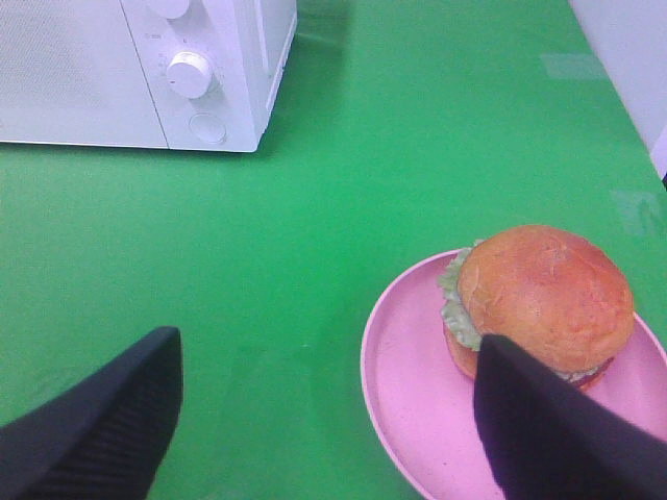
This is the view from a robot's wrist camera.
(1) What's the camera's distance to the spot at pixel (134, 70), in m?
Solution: About 0.458 m.
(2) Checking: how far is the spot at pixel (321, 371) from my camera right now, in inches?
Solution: About 15.0 in.
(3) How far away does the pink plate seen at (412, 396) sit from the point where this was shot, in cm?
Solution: About 36.3 cm.
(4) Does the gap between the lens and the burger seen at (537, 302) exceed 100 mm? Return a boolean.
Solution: True
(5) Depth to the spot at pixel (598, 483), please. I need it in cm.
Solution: About 7.5 cm.
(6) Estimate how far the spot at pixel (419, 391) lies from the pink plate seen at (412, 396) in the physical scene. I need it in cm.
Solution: About 0.7 cm.
